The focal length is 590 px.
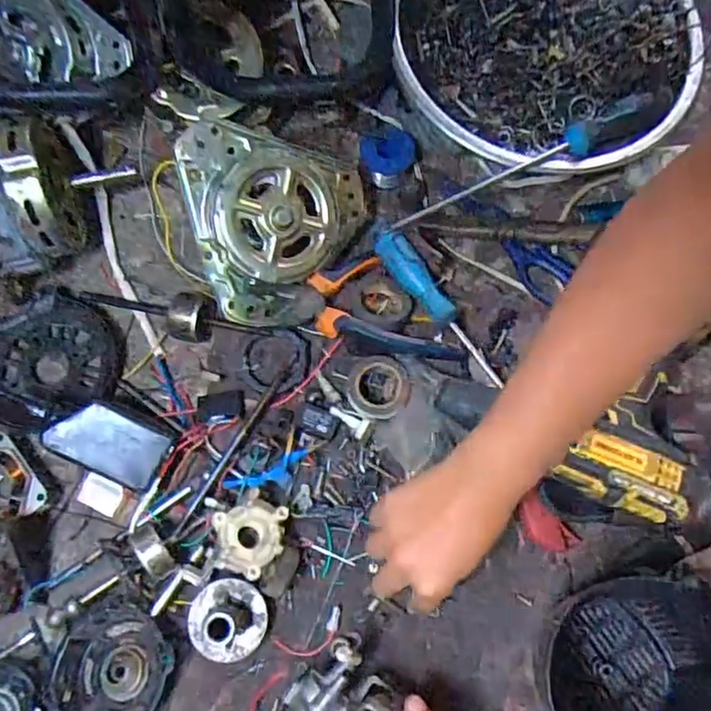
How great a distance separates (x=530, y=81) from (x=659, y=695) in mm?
533

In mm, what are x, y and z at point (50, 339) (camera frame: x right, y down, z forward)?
(-272, -14, 531)

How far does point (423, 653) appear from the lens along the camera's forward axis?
18.24 inches

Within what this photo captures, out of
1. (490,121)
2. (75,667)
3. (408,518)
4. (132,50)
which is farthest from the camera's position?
(490,121)

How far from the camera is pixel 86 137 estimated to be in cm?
55.6

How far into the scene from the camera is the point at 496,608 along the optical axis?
47.3cm

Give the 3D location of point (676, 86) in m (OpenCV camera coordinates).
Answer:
(0.285, -0.240, 0.529)

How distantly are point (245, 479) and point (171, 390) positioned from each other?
0.365 ft

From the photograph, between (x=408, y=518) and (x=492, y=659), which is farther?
(x=492, y=659)

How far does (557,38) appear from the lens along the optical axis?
1.837 feet

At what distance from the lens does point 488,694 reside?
1.482 feet

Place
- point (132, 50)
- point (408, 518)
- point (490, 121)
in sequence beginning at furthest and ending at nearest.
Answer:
point (490, 121) > point (132, 50) > point (408, 518)

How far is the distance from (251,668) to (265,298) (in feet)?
0.96

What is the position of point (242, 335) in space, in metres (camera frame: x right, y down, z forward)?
(-0.100, -0.018, 0.525)

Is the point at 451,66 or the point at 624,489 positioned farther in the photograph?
the point at 451,66

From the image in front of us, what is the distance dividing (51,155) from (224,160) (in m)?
0.15

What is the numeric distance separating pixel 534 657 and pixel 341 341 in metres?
0.29

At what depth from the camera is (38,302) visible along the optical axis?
53.4cm

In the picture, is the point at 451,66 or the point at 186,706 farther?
the point at 451,66

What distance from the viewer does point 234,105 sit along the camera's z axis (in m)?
0.52

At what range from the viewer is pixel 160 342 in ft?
1.78

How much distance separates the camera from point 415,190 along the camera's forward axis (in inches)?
22.92

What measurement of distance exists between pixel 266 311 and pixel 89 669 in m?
0.31
